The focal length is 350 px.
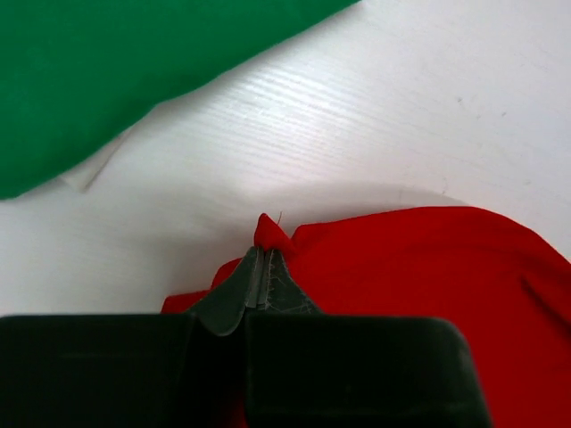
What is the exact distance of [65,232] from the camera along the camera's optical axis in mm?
188

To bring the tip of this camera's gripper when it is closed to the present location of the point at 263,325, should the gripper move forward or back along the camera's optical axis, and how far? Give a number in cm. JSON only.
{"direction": "back", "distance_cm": 11.6}

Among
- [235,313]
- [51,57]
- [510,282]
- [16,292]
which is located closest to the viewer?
[235,313]

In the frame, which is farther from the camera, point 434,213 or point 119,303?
point 434,213

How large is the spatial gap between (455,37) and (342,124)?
0.300 feet

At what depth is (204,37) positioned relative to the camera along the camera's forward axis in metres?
0.144

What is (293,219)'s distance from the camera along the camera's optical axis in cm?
21.5

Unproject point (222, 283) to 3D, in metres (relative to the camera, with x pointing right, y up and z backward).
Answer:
(-0.016, -0.019, -0.101)

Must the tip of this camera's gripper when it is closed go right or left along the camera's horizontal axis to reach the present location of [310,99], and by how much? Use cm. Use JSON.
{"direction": "right", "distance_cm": 2.4}

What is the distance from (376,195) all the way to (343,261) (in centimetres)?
4.8

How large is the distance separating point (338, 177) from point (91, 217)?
0.143 meters

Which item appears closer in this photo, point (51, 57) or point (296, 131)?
point (51, 57)

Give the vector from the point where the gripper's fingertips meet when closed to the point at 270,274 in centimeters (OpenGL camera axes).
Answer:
(0.3, -0.1, 3.9)

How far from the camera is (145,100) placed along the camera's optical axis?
0.148m

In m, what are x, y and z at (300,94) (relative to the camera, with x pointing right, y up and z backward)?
(0.012, 0.071, -0.202)

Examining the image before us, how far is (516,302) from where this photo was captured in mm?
267

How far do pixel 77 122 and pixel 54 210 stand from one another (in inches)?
2.44

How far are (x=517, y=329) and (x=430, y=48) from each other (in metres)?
0.225

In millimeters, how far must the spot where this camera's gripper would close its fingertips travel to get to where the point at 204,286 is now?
77

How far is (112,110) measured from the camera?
14.8cm

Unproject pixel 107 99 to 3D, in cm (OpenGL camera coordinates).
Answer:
(-7.1, 4.9, -14.5)

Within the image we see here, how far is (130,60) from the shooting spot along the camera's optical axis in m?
0.140

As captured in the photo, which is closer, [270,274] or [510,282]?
[270,274]

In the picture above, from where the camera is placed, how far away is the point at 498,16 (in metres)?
0.220

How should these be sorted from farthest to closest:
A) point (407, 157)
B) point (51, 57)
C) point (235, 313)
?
point (407, 157) > point (51, 57) > point (235, 313)

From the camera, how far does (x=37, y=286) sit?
7.46 inches

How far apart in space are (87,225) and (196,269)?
6.4 centimetres
